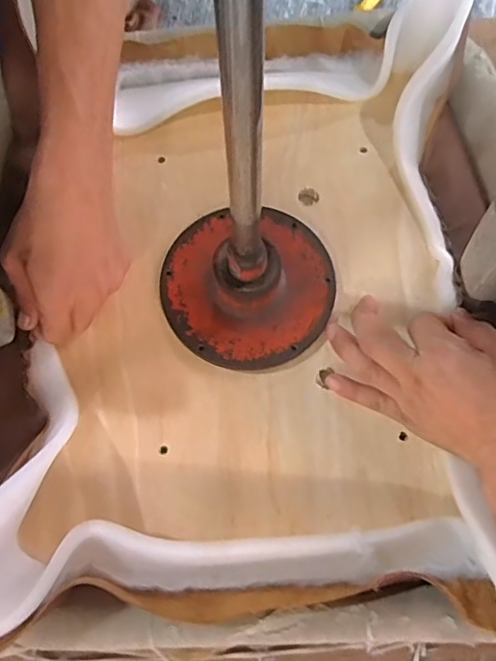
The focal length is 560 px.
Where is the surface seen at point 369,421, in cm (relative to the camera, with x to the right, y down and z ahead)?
(9.8, 7.4, 45.0)

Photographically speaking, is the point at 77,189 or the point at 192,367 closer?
the point at 77,189

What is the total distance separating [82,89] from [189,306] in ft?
0.59

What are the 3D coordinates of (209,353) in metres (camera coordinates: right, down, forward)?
(-0.031, 0.019, 0.457)

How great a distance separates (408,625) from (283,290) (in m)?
0.26

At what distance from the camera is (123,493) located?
0.44 m

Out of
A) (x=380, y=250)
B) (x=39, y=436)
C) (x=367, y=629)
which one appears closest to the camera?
(x=367, y=629)

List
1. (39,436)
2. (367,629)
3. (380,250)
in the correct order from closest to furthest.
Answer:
(367,629)
(39,436)
(380,250)

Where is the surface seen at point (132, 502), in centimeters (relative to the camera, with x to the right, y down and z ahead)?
(-9.0, 13.4, 43.5)

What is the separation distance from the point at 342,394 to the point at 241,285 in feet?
0.40

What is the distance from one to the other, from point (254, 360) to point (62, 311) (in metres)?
0.15

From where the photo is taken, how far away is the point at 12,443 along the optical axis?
43.7cm

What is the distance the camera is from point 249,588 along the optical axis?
399mm

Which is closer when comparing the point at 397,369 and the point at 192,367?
the point at 397,369

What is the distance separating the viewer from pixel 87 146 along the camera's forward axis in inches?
15.85

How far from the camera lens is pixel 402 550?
0.41 meters

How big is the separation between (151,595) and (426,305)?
311mm

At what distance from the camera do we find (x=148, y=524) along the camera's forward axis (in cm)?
42.7

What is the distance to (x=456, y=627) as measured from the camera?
0.39m

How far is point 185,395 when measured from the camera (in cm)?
45.5

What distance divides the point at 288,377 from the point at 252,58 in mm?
272

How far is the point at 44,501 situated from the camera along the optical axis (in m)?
0.42

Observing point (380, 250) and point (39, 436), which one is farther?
point (380, 250)
